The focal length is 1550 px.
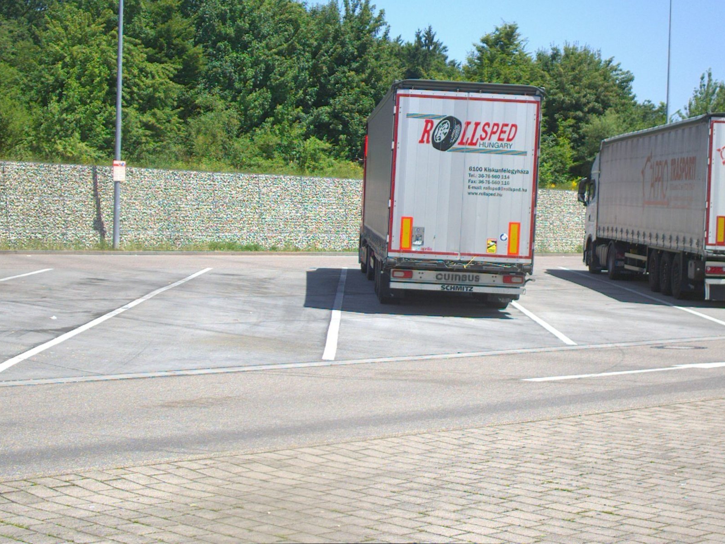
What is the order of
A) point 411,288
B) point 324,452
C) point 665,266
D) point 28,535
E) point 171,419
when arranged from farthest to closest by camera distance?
point 665,266 → point 411,288 → point 171,419 → point 324,452 → point 28,535

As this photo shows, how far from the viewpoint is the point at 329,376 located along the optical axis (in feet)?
55.2

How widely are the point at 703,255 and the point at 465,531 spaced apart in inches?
1078

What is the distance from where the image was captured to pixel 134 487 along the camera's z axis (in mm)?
8322

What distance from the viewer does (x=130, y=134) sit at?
51842 mm

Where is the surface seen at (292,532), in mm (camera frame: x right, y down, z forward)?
(-331, 1219, 7312)

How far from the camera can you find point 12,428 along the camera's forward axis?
11.9m

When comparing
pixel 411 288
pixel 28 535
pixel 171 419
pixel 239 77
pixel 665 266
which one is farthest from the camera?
pixel 239 77

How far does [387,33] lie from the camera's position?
204 ft

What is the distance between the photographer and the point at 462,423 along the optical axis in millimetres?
12404

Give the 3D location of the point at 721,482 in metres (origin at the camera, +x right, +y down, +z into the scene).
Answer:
(2.11, 1.22, 9.12)

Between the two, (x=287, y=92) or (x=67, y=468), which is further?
(x=287, y=92)

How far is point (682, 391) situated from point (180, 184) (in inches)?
1437

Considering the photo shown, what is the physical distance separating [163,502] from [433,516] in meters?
1.40

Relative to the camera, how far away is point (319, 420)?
40.7 feet

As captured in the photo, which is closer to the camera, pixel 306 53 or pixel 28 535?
pixel 28 535

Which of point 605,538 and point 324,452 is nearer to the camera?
point 605,538

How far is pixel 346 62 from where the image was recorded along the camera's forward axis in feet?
196

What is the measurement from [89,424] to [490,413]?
3.42m

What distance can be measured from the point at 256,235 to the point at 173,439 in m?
41.4

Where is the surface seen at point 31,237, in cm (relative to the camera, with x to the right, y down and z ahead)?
(-984, -101, 4613)

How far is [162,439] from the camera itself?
11.0m

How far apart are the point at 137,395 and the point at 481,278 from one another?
13094 mm
